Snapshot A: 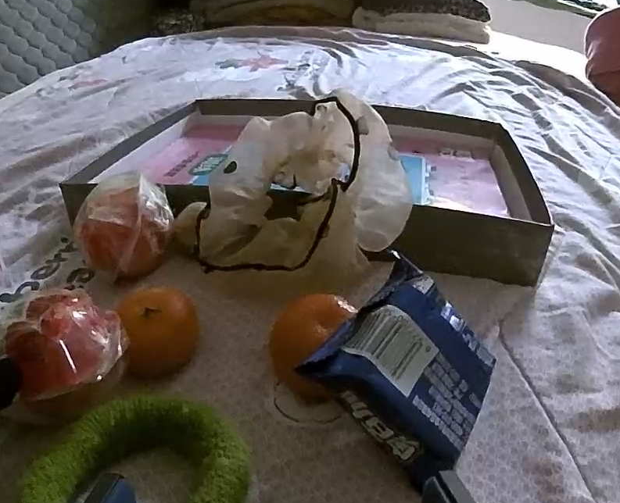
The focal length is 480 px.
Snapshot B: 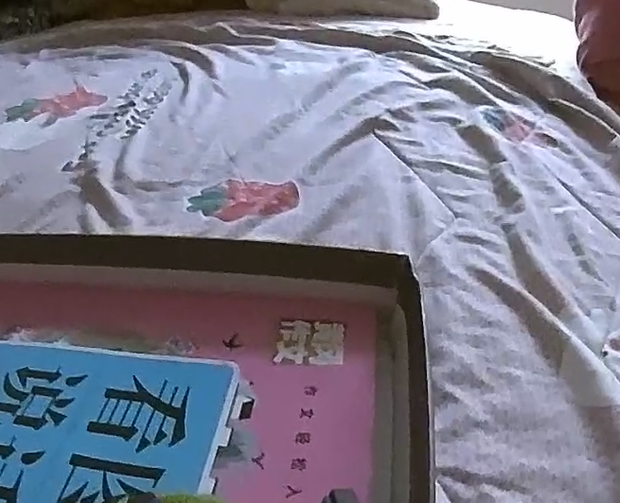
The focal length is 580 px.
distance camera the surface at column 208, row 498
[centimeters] 16.0 cm
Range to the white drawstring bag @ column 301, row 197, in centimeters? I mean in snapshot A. 23.2 cm
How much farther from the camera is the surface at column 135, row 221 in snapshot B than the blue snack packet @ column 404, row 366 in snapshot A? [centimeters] 21.2 cm
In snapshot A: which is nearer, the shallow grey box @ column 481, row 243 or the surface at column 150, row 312 The surface at column 150, row 312
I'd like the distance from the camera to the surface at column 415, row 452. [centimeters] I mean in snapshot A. 14.8 cm
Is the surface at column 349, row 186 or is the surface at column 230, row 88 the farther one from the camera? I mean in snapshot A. The surface at column 230, row 88
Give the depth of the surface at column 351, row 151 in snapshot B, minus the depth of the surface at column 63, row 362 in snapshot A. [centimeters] 31.0 cm
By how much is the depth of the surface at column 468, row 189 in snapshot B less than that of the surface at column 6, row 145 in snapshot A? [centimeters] 8.0 cm
